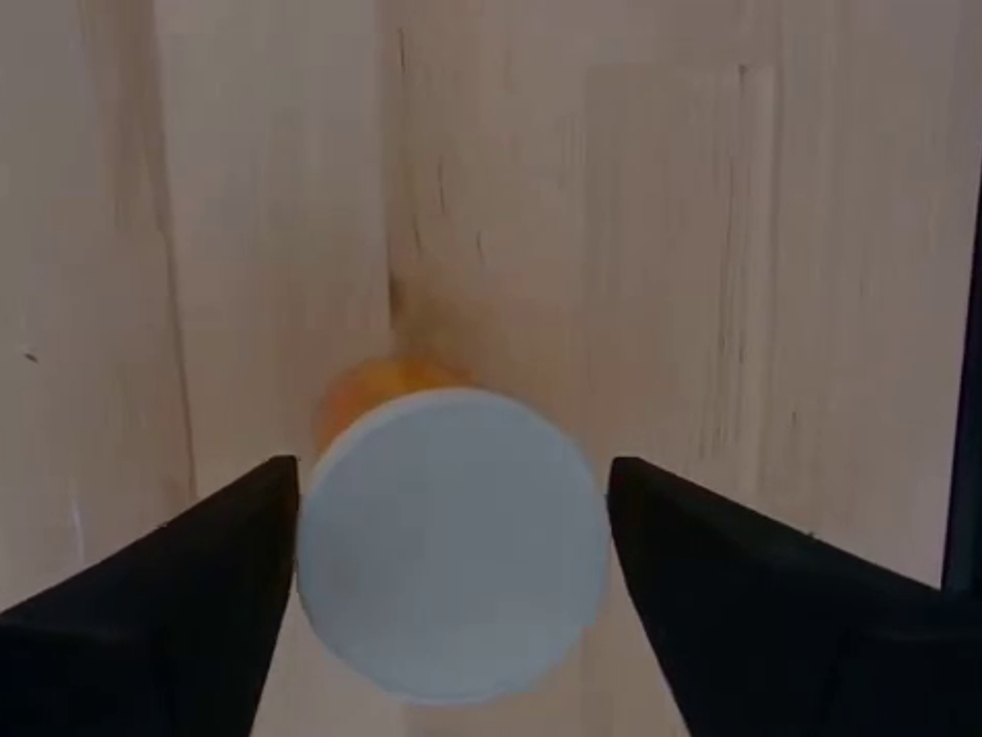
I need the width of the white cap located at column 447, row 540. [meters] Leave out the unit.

0.044

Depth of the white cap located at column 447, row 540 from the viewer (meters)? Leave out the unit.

0.093

